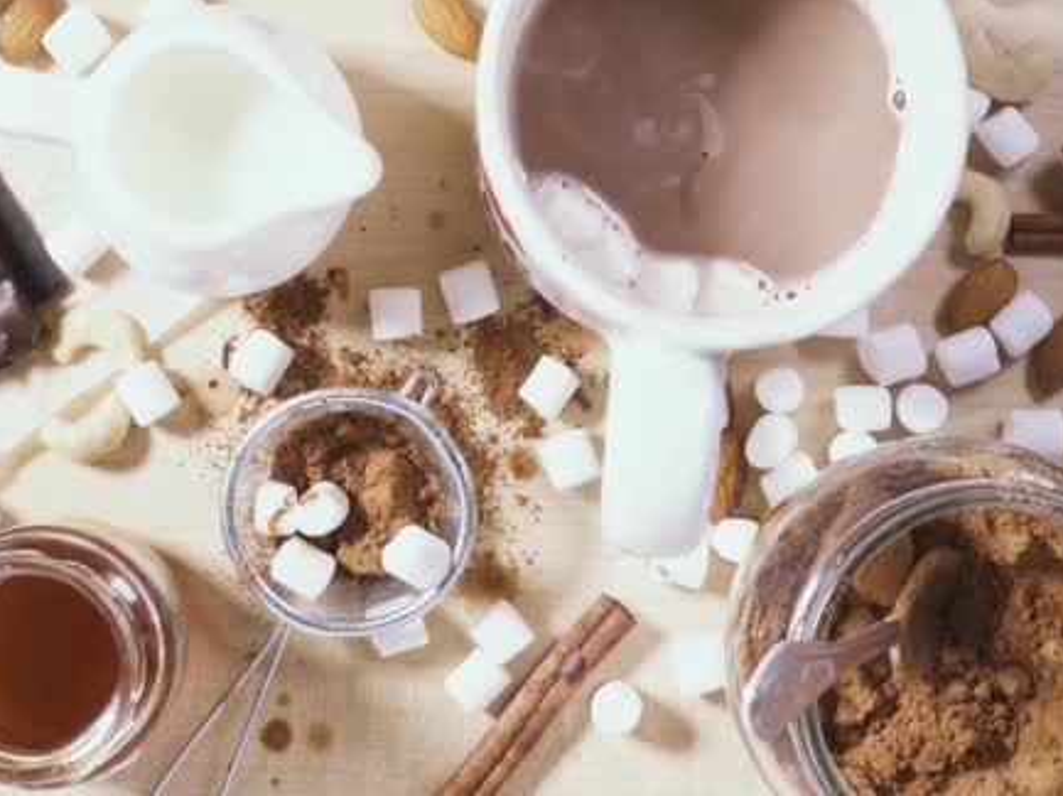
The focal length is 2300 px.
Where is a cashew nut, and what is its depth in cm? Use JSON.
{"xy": [99, 335], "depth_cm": 58.3}
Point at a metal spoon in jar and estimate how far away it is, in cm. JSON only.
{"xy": [831, 659], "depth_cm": 50.9}
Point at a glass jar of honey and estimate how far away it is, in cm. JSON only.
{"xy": [47, 654], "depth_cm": 57.8}
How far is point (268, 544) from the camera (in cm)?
57.8
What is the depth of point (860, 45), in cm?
51.6
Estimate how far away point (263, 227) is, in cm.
53.0
